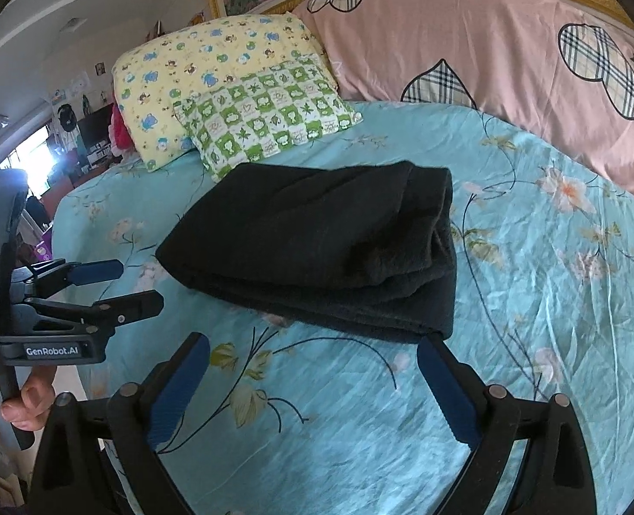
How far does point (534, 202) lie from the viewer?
25.6 centimetres

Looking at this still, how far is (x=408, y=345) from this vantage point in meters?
0.17

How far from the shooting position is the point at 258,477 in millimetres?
116

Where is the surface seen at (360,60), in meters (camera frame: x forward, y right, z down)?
(0.486, 0.103, -0.458)

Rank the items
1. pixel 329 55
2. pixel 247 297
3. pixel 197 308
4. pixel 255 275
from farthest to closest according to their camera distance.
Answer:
pixel 329 55 → pixel 197 308 → pixel 247 297 → pixel 255 275

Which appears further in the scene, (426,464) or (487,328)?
(487,328)

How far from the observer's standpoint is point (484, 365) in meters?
0.15

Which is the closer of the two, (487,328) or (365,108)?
(487,328)

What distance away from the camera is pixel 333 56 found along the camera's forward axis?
1.697 feet

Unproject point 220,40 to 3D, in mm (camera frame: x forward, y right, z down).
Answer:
(444, -228, -522)

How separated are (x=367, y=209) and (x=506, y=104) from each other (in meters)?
0.43

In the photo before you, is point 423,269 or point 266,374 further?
point 266,374

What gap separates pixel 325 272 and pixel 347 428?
10.1 centimetres

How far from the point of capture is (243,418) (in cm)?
14.7

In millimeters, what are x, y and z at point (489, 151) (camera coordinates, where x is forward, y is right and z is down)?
(344, 284, -175)

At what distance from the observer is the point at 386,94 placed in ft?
1.68

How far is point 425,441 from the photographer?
0.12 m

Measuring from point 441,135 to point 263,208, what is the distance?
1.200 feet

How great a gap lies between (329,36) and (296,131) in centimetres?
29.9

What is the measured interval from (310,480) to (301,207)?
188 mm

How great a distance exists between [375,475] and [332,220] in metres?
0.17

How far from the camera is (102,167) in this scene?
1.78 meters

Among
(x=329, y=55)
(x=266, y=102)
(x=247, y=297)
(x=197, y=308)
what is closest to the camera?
(x=247, y=297)
